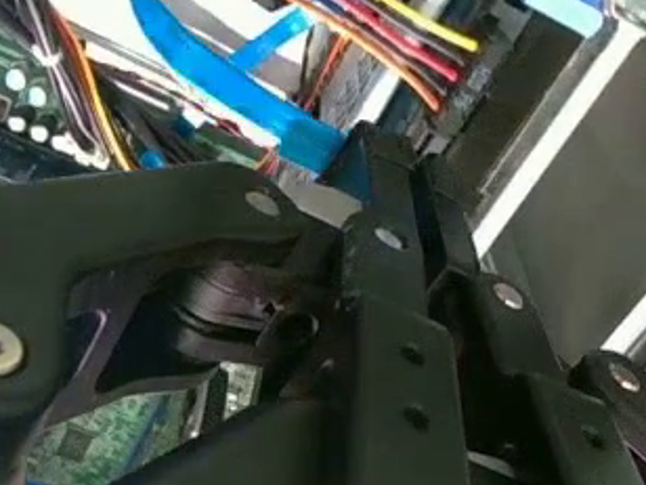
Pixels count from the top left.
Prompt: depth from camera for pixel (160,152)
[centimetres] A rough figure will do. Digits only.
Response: 29

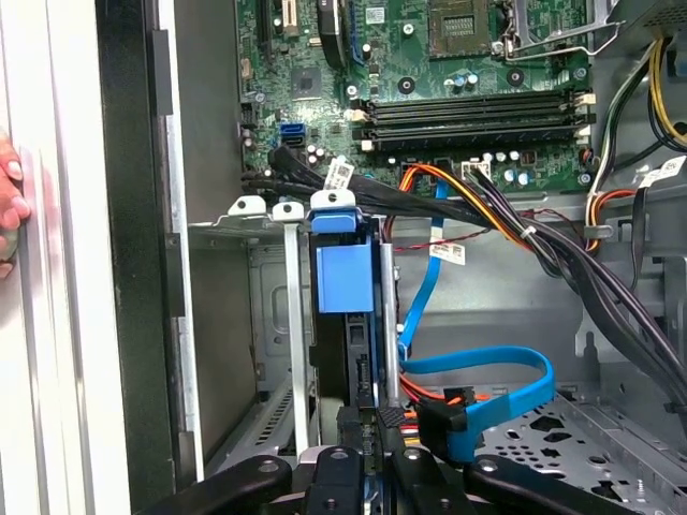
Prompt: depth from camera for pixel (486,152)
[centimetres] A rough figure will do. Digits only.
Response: 29

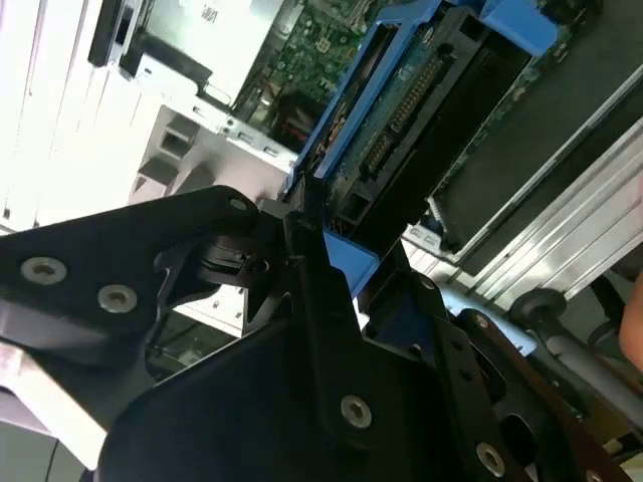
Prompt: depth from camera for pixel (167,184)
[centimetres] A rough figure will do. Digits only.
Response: 48

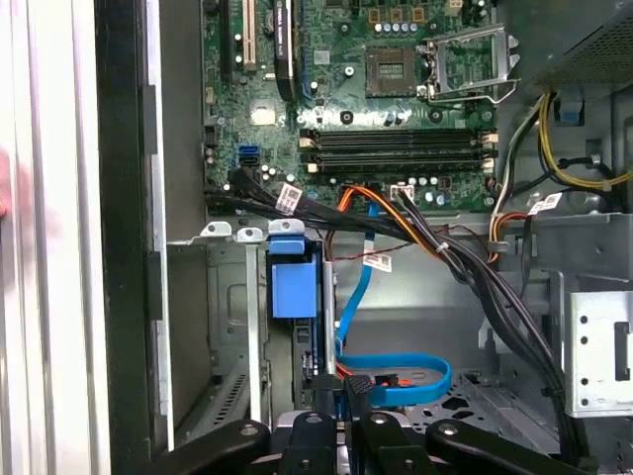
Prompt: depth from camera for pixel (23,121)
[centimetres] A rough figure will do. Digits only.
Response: 35

